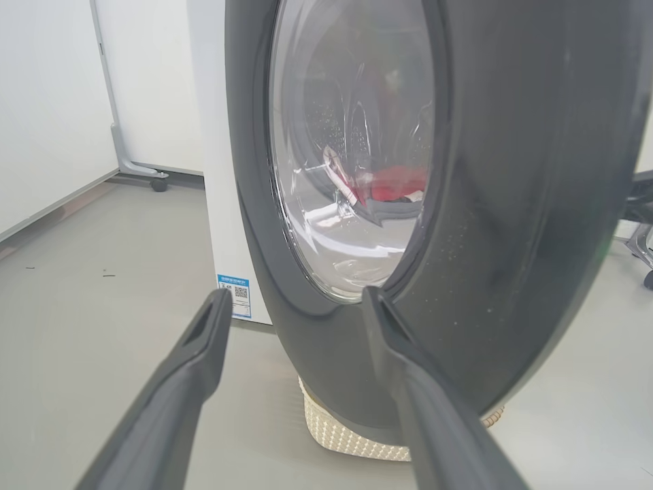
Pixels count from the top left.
Prompt: i need the depth for the spot at (130, 186)
No need to be exact.
Response: Roughly 880 millimetres.

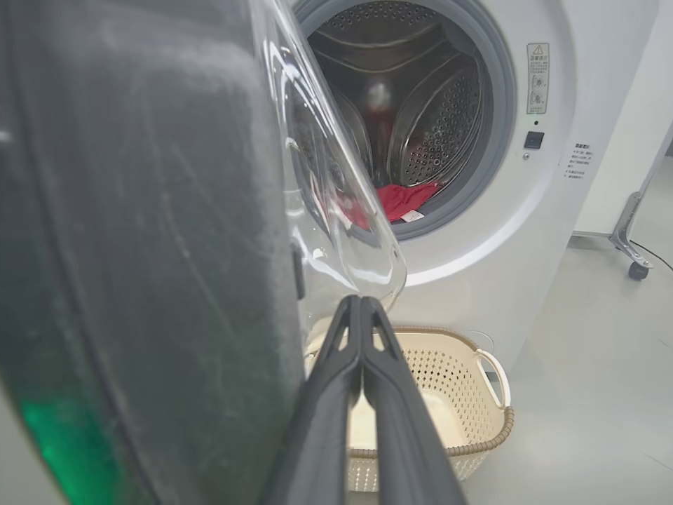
Prompt: i need the depth for the spot at (661, 212)
No need to be exact.
Response: Roughly 1164 millimetres.

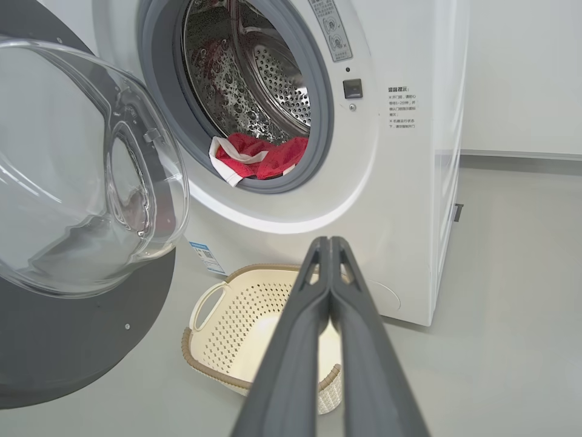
Prompt: i need the depth for the spot at (70, 331)
No need to be exact.
Response: Roughly 262 millimetres.

